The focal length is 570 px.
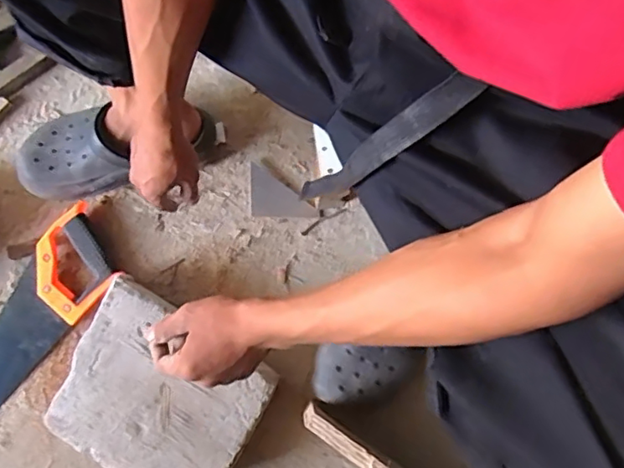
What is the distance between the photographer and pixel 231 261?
0.79 m

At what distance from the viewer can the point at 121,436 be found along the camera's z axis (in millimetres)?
696

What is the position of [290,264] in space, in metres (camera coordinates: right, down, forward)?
(-0.032, 0.041, 0.795)

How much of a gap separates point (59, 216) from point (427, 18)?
60.7 cm

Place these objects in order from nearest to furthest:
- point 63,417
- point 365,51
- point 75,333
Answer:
point 365,51
point 63,417
point 75,333

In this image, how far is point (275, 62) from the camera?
18.96 inches

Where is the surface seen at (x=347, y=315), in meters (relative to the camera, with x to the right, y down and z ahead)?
(0.024, 0.058, 0.414)

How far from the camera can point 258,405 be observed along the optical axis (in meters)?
0.71

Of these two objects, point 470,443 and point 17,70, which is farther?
point 17,70

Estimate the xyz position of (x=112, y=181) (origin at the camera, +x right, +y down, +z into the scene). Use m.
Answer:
(-0.276, -0.073, 0.763)

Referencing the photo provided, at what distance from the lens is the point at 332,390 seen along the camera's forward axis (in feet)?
2.34

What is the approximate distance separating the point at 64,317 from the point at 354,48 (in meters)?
0.56

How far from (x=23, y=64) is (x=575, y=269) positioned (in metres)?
0.80

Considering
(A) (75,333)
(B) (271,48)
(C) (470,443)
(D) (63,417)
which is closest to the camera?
(B) (271,48)

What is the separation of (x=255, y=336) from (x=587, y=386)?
0.26m

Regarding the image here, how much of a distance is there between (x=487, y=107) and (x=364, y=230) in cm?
39.3

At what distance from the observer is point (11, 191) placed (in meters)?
0.81

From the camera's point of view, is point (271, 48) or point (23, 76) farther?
point (23, 76)

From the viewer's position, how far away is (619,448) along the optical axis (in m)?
0.31

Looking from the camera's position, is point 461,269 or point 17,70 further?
point 17,70

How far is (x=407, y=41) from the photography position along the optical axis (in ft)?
1.23

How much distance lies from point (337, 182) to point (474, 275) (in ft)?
0.68

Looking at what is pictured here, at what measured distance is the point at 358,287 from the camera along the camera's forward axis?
412 millimetres
